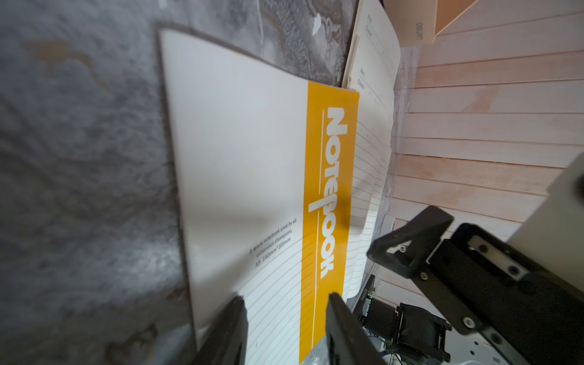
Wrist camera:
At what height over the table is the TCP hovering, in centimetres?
2.1 cm
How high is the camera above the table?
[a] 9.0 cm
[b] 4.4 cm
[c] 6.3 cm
c
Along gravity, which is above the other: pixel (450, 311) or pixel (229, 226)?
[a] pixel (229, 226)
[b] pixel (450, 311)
b
